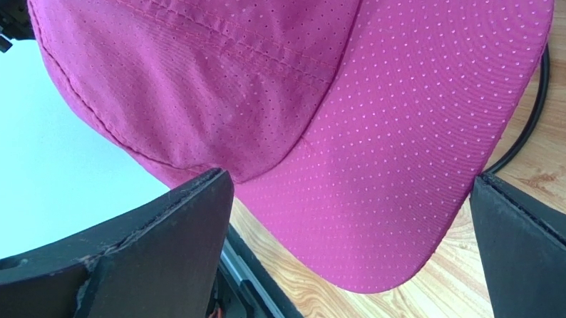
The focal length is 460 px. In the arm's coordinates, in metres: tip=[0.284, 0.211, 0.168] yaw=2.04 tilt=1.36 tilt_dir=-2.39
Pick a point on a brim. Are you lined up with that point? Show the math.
Brim: at (358, 199)
Spot straight below the gripper: (398, 189)
Error right in the picture ≈ -0.017 m
Error up in the picture ≈ -0.002 m
Picture right, in the arm's axes = (cos(yaw), sin(yaw)) = (cos(2.04), sin(2.04)) = (-0.452, 0.892)
Picture up, in the arm's axes = (-sin(yaw), cos(yaw)) = (-0.892, -0.452)
Move = error right × picture right + error up × picture up = -0.017 × (-0.452, 0.892) + (-0.002) × (-0.892, -0.452) = (0.009, -0.014) m
New position = tip + move = (0.284, 0.211) + (0.009, -0.014) = (0.293, 0.197) m
Length of the move = √(0.009² + (-0.014)²) = 0.017 m
Lined up (within 0.02 m)? 0.017 < 0.02, so yes
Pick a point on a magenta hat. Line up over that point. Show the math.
Magenta hat: at (292, 18)
Spot straight below the gripper: (398, 189)
Error right in the picture ≈ -0.018 m
Error up in the picture ≈ 0.065 m
Picture right, in the arm's axes = (cos(yaw), sin(yaw)) = (cos(2.04), sin(2.04)) = (-0.452, 0.892)
Picture up, in the arm's axes = (-sin(yaw), cos(yaw)) = (-0.892, -0.452)
Move = error right × picture right + error up × picture up = -0.018 × (-0.452, 0.892) + 0.065 × (-0.892, -0.452) = (-0.050, -0.045) m
New position = tip + move = (0.284, 0.211) + (-0.050, -0.045) = (0.234, 0.166) m
Length of the move = √((-0.050)² + (-0.045)²) = 0.067 m
Lined up before the move (within 0.02 m)? 0.067 ≥ 0.02, so no
